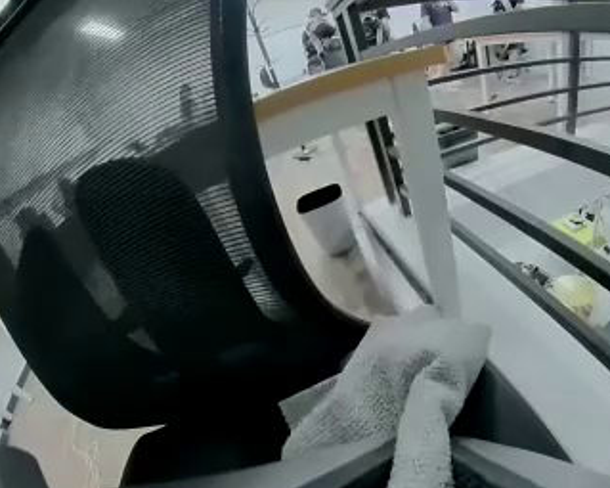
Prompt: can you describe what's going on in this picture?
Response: a black mesh chair fills the left side, with a light-colored cloth bunched up near the bottom. behind it there's a white-legged table with a wooden edge, and dark curved railings run along the right. a few people are in the background at the top.

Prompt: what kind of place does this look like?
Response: it looks like an indoor workspace with tables, a chair and railings.

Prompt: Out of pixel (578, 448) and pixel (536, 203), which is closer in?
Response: pixel (578, 448)

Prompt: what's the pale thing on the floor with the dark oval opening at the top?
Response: a trash bin, by the look of it

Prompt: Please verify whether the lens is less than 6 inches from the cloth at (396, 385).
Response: yes

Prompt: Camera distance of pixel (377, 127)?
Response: 46.1 inches

